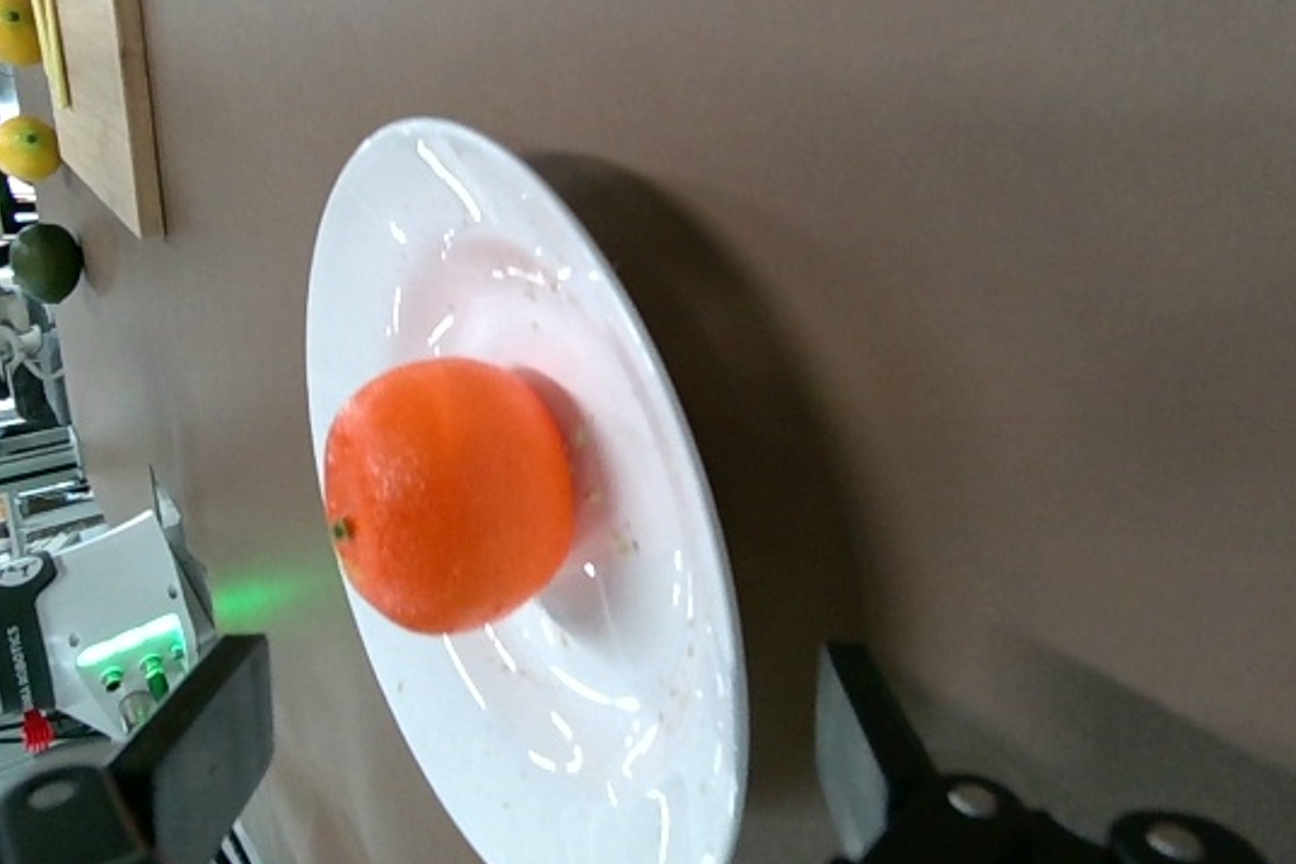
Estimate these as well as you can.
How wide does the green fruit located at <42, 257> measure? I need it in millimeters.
Probably around 75 millimeters.
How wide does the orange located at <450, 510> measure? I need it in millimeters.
Probably around 66 millimeters.
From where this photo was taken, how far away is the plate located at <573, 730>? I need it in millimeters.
The plate located at <573, 730> sits about 273 millimeters away.
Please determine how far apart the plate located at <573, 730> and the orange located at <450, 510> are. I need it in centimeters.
approx 9.1 centimeters
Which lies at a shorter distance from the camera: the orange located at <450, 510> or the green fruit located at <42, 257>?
Pretty sure it's the orange.
